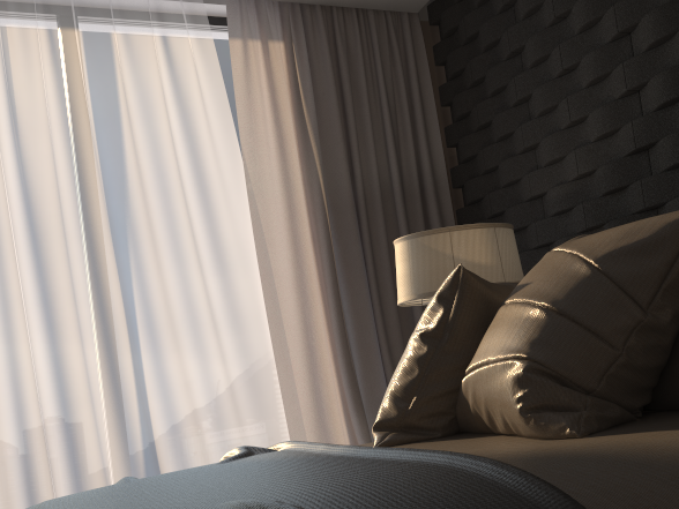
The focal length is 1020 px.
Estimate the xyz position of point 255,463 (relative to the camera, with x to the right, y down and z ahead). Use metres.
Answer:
(-0.17, 0.43, 2.13)

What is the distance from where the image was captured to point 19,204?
166 inches

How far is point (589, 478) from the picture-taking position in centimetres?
132

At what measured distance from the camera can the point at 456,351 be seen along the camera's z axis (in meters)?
2.24

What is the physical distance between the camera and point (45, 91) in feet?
14.0

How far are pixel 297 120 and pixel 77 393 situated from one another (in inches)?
59.0

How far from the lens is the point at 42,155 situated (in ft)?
13.7

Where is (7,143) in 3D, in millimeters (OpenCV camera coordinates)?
(-1267, -427, 4243)

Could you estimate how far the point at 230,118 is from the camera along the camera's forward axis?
4580 mm

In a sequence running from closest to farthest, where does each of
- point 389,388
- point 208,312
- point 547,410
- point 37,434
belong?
1. point 547,410
2. point 389,388
3. point 37,434
4. point 208,312

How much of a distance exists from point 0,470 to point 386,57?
246 centimetres

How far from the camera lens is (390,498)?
1280 mm

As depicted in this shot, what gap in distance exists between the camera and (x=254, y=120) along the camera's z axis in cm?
458

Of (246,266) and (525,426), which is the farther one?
(246,266)

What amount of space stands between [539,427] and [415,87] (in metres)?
3.34

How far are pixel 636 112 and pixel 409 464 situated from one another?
2141 mm

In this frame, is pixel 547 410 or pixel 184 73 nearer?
pixel 547 410

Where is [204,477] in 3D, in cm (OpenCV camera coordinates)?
(-25, 43, 200)

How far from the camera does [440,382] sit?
226cm

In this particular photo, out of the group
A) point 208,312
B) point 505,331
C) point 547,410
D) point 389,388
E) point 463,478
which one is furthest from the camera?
point 208,312

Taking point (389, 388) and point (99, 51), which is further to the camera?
point (99, 51)

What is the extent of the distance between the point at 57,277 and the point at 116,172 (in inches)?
20.2

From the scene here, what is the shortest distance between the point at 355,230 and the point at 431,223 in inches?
16.3
